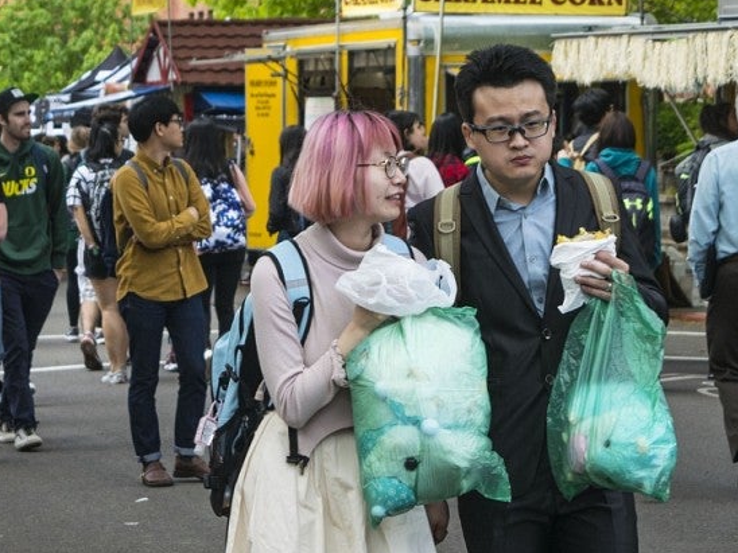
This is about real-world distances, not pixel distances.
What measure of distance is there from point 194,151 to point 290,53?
448 inches

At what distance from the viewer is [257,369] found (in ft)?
15.7

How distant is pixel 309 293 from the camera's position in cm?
459

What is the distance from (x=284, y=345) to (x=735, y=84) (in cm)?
1316

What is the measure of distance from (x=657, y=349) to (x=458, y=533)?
4553 mm

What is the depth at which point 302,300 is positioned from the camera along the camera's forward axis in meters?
4.58

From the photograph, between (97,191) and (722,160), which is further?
(97,191)

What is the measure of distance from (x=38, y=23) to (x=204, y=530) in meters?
71.5

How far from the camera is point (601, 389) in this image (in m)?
4.53

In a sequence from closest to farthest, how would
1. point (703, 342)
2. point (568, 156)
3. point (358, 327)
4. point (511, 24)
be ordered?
point (358, 327), point (568, 156), point (703, 342), point (511, 24)

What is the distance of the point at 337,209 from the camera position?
4.60 m

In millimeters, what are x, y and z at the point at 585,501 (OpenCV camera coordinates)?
(510, 531, 4692)

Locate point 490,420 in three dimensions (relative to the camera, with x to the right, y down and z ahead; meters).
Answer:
(0.28, 0.34, 4.64)

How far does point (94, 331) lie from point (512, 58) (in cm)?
1092

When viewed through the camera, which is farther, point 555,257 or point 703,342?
point 703,342

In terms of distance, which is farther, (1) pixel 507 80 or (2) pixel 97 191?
(2) pixel 97 191

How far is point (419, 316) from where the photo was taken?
4322 millimetres

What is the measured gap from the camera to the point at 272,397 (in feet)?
14.9

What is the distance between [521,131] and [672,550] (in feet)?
13.5

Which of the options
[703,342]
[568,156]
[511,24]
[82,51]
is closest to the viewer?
[568,156]

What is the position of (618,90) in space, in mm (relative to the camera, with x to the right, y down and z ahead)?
(2625, -1954, 20891)

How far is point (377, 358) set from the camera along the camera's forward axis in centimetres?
430

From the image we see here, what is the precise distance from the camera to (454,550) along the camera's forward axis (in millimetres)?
8623
